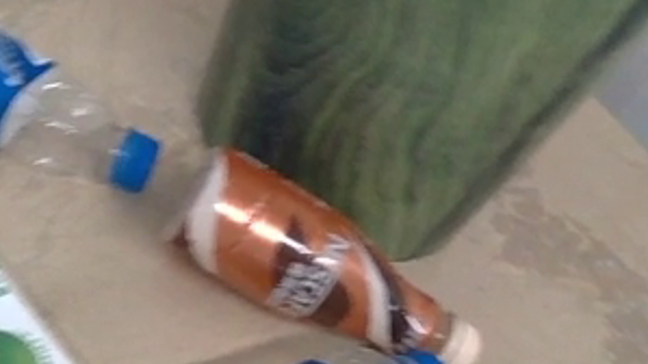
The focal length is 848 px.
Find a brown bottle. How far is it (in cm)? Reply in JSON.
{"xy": [304, 265], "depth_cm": 39.0}
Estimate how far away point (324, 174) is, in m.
0.44
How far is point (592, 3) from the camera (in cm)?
34.7
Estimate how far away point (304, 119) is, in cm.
42.6
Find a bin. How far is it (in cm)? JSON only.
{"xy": [434, 23], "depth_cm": 36.2}
